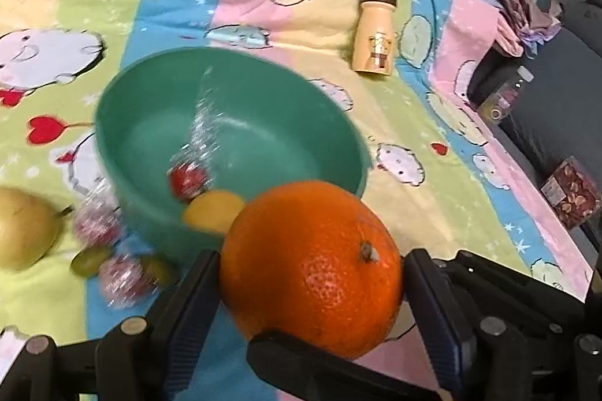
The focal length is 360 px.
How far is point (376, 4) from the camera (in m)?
0.534
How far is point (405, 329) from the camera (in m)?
0.258
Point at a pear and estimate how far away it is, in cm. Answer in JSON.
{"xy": [17, 220], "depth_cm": 15.2}
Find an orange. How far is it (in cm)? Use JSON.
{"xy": [309, 262], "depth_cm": 9.2}
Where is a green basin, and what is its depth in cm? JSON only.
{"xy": [280, 129], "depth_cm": 34.5}
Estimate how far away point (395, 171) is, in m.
0.407
